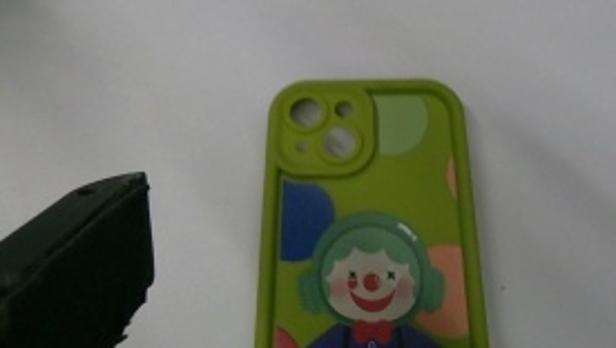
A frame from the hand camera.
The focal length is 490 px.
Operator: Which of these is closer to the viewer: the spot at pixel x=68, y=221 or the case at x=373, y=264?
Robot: spot at pixel x=68, y=221
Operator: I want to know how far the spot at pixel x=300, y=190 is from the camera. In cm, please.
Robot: 17.7
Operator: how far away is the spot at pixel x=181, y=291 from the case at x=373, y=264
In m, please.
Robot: 0.070
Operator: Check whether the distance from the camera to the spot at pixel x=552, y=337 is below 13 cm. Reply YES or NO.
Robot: NO
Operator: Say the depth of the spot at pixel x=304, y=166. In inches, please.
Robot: 7.0
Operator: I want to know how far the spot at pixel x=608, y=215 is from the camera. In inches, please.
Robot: 6.7
